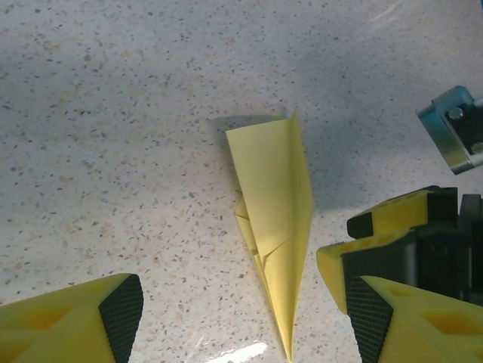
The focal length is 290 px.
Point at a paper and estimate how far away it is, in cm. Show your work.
Position in the image: (274, 211)
Edge pixels: (260, 124), (294, 319)
Apparent span = √((294 − 260)² + (319 − 124)²) = 198 px
Physical span ≈ 16.7 cm
Depth = focal length × physical span ÷ apparent span = 290 × 16.7 ÷ 198 = 24.5 cm
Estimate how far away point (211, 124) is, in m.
0.237
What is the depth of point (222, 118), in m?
0.242
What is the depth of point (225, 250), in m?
0.227
